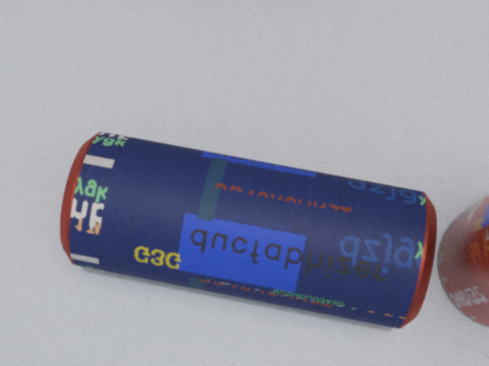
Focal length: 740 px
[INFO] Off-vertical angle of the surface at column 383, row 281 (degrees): 61 degrees
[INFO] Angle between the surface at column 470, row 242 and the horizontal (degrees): 90 degrees
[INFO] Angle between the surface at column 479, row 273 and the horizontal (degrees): 90 degrees
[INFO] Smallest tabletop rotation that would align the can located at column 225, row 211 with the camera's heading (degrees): 77 degrees
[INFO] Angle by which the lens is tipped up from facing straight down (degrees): 13 degrees
